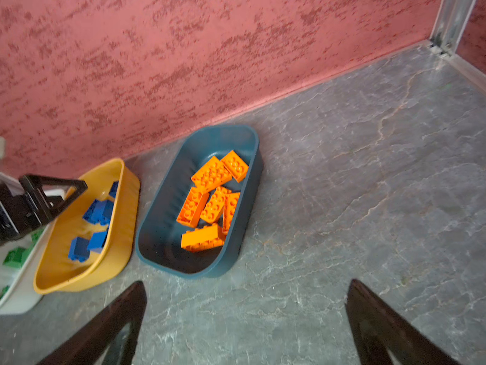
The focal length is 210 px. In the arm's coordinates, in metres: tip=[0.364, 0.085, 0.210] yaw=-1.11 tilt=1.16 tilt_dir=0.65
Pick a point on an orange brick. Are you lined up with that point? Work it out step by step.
Orange brick: at (196, 199)
Spot straight below the gripper: (306, 324)
Offset right in the picture ~ -0.157 m
Offset up in the picture ~ 0.180 m
Picture right, in the arm's axes = (cos(yaw), sin(yaw)) = (cos(-1.11), sin(-1.11)) = (0.445, -0.896)
Picture up, in the arm's axes = (-sin(yaw), cos(yaw)) = (0.896, 0.445)
Move = offset right * picture right + offset up * picture up = -0.157 * (0.445, -0.896) + 0.180 * (0.896, 0.445) = (0.091, 0.221) m
Goal = tip + move = (0.364, 0.085) + (0.091, 0.221) = (0.455, 0.306) m
Distance to move = sqrt(0.091**2 + 0.221**2) = 0.239 m
Lined up (within 0.02 m)? 0.239 >= 0.02, so no
